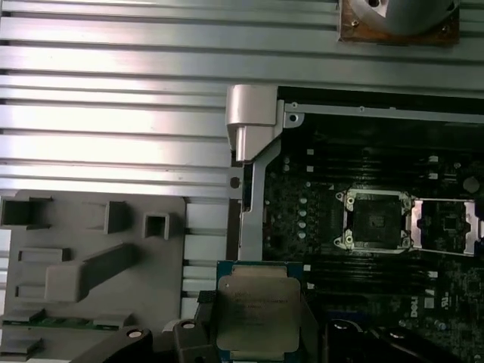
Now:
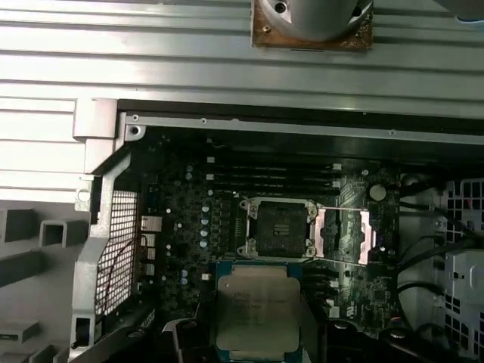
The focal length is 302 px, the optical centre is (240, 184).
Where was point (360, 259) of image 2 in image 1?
[465, 249]
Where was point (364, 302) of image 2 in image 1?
[458, 293]
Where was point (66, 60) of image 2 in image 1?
[153, 54]
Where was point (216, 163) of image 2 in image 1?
[314, 155]
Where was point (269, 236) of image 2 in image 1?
[365, 227]
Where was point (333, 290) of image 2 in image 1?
[431, 281]
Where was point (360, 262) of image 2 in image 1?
[465, 252]
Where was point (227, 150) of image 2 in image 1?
[324, 143]
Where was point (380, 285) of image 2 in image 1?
[474, 276]
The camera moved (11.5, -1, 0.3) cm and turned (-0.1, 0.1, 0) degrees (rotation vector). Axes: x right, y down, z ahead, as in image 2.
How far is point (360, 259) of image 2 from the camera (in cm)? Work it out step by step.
Match in image 1: (465, 249)
Lens distortion: small
Without the rotation = (465, 249) rotated by (0.1, -0.1, 0) degrees = (464, 248)
Shift in x = 464 − 360 = 104 px
Pixels from centre = 464 − 240 = 224 px
Depth = (focal length × move right − pixels from centre × move ahead) / shift = (302 × 11.5 − 224 × 0.3) / 104 = (3473 − 67.2) / 104 = 3405.8 / 104 = 32.7 cm
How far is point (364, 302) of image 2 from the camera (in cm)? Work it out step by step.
Match in image 1: (458, 293)
Lens distortion: small
Without the rotation = (458, 293) rotated by (0.1, -0.1, 0) degrees = (457, 292)
Shift in x = 457 − 364 = 93 px
Pixels from centre = 457 − 240 = 217 px
Depth = (focal length × move right − pixels from centre × move ahead) / shift = (302 × 11.5 − 217 × 0.3) / 93 = (3473 − 65.1) / 93 = 3407.9 / 93 = 36.6 cm
